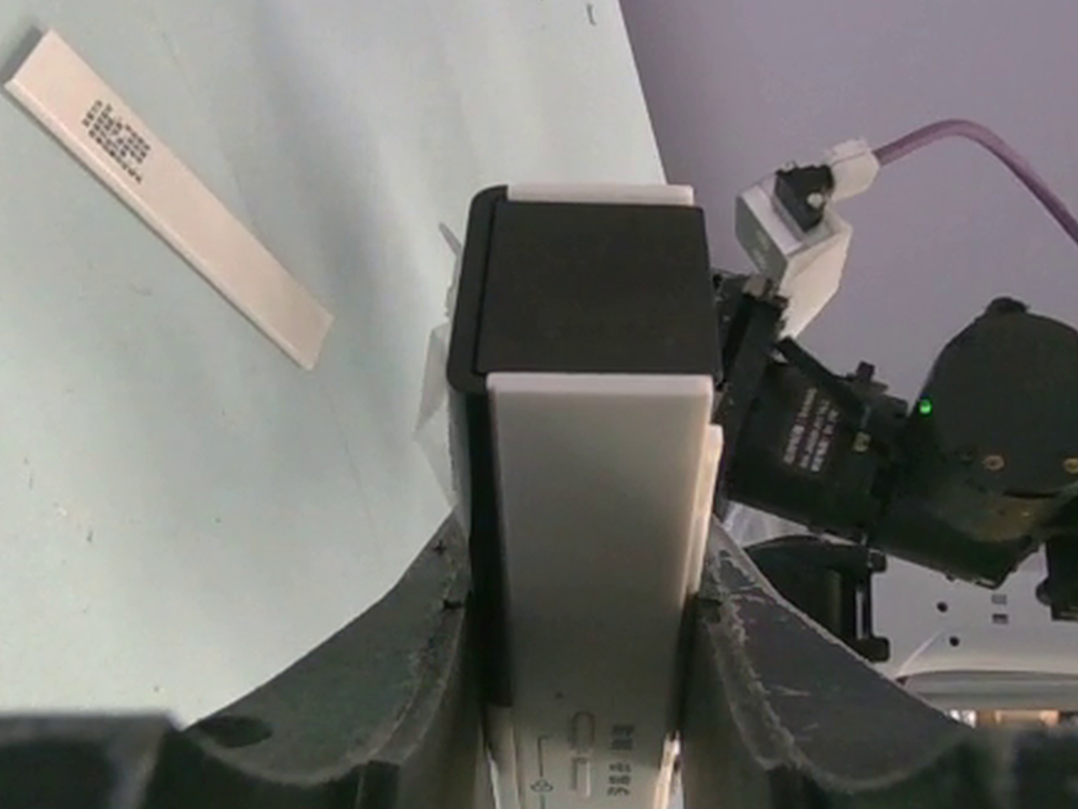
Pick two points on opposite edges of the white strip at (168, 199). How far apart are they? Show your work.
Real span ~ 14.9 cm
Edge pixels: (27, 58), (320, 351)
Span in pixels = sqrt((320 - 27)**2 + (351 - 58)**2) = 414 px
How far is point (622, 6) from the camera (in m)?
0.822
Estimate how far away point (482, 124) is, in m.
0.577
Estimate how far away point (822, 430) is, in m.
0.382
